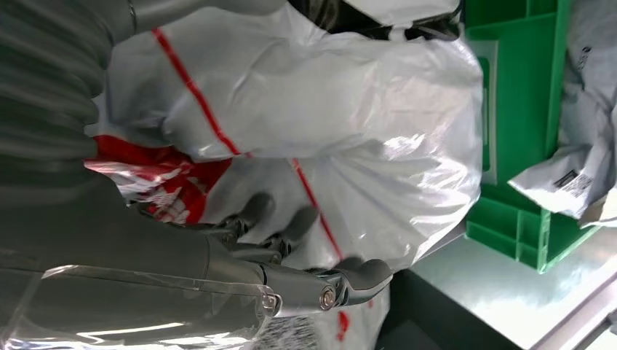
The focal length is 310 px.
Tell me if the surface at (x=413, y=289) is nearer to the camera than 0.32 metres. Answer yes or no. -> yes
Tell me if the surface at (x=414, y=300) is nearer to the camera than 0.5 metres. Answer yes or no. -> yes
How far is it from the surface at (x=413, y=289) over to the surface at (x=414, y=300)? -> approx. 0.01 metres
